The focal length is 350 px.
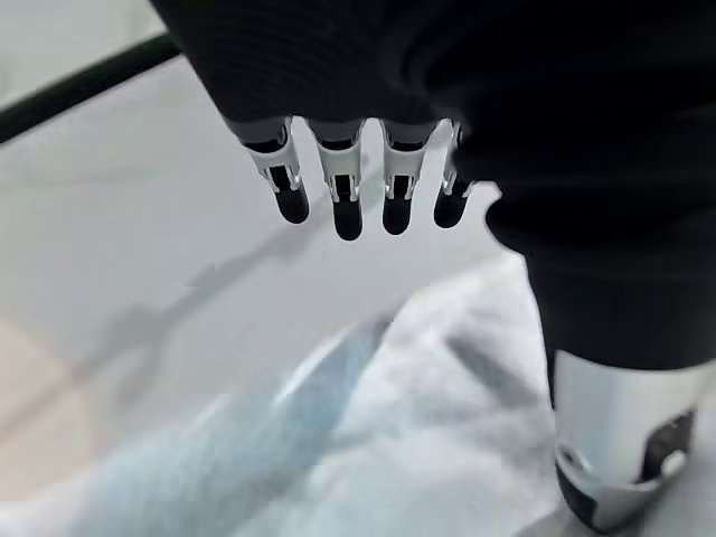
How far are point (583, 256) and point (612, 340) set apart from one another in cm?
2.2

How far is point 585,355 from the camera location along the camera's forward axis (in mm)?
78

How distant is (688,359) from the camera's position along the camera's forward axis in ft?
0.226

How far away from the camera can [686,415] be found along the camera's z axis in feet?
0.262

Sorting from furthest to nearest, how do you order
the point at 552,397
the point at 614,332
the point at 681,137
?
the point at 552,397
the point at 614,332
the point at 681,137

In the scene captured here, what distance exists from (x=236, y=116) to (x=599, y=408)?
0.348 feet

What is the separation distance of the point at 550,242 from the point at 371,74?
0.146 ft

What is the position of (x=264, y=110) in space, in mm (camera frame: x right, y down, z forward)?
(-22, -38, 75)

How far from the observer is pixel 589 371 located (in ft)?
0.258

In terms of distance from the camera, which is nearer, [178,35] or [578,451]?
[178,35]

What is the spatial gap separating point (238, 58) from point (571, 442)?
123 mm

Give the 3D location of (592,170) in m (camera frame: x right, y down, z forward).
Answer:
(0.035, -0.018, 0.054)

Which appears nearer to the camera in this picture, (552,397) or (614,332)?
(614,332)

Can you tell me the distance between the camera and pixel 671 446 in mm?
89

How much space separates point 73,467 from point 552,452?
11.11 inches

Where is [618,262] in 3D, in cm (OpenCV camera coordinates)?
(4.2, -0.4, 5.8)

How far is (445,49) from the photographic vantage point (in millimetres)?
55

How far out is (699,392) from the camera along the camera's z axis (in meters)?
0.076

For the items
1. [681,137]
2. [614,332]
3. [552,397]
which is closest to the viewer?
[681,137]

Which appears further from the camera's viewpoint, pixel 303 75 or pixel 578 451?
pixel 578 451

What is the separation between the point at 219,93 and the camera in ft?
0.239

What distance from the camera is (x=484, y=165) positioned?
0.063 m
